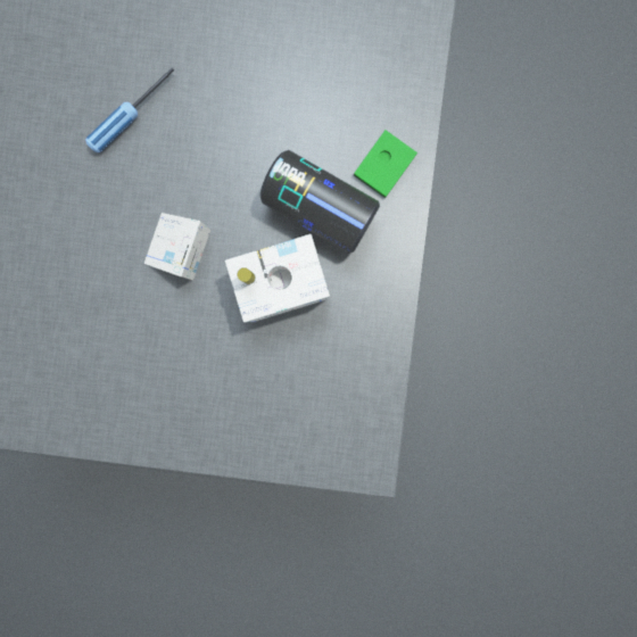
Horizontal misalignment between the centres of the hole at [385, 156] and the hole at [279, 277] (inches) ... 7.5
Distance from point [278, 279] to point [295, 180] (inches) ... 4.3
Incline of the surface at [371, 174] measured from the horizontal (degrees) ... 0
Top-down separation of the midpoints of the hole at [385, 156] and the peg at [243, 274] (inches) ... 8.4
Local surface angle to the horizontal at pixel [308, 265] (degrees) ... 0
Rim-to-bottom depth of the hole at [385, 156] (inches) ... 0.2
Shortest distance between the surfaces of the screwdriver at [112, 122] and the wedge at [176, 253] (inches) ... 3.9
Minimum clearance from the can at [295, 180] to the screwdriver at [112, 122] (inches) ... 6.8
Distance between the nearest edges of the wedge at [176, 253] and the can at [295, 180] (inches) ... 2.7
